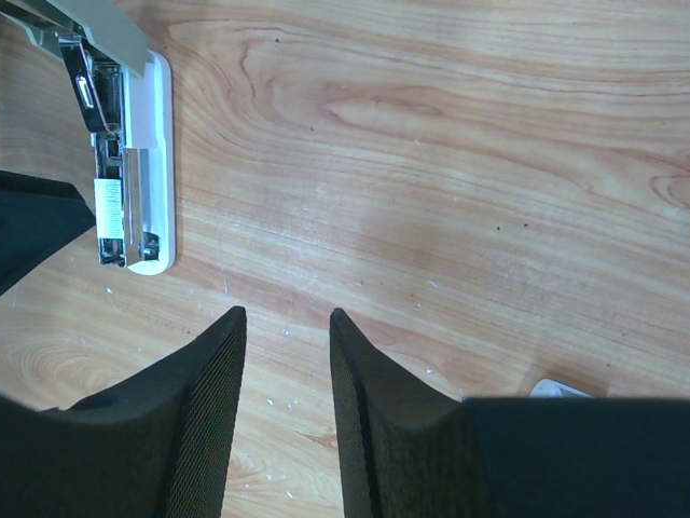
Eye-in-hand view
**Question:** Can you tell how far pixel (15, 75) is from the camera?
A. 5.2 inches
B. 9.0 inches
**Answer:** B. 9.0 inches

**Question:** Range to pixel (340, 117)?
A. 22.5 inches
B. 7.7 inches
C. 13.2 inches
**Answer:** B. 7.7 inches

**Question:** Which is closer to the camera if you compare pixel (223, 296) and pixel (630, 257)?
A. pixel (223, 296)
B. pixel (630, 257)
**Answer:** B. pixel (630, 257)

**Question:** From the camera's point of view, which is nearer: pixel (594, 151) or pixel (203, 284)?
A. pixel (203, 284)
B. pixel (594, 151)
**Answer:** B. pixel (594, 151)

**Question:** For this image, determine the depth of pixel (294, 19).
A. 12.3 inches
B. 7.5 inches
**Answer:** B. 7.5 inches

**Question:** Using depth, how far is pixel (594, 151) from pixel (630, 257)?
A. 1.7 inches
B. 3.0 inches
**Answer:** A. 1.7 inches

